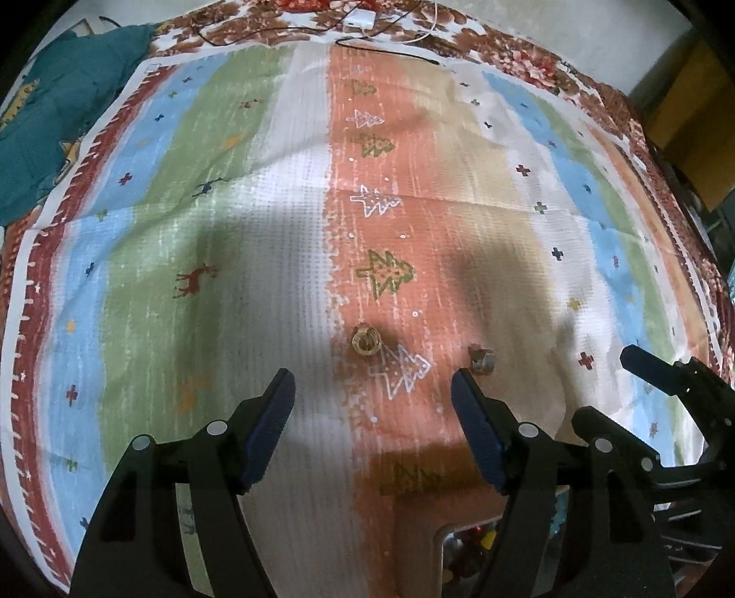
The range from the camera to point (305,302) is 7.3 inches.
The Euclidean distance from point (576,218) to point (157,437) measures 18.2 inches.
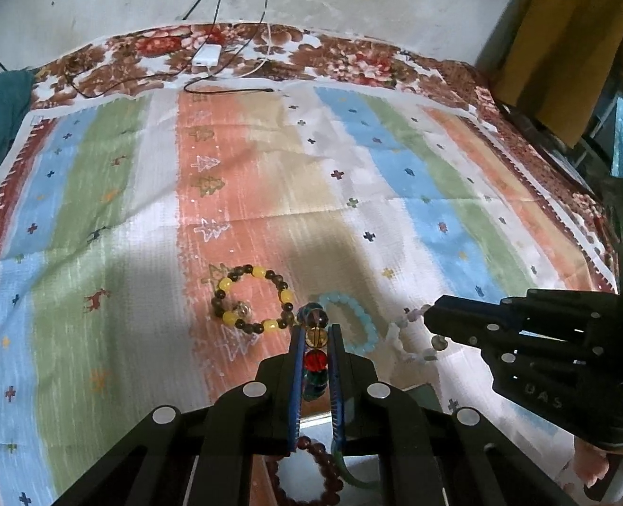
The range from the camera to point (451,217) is 17.4 inches.
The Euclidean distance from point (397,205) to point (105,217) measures 15.8 inches.
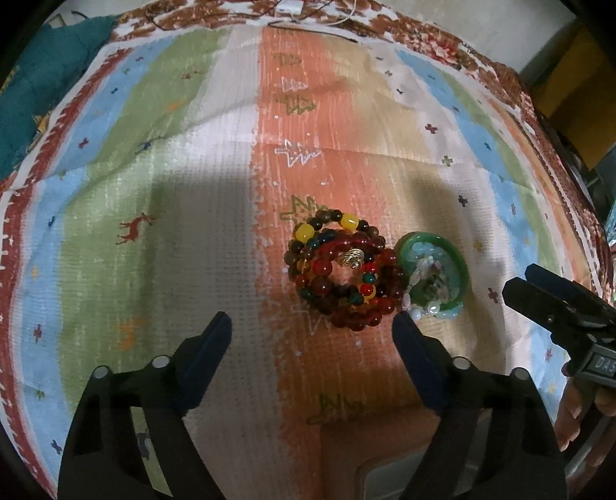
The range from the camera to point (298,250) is 6.6 inches.
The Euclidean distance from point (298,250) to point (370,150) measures 5.5 inches.
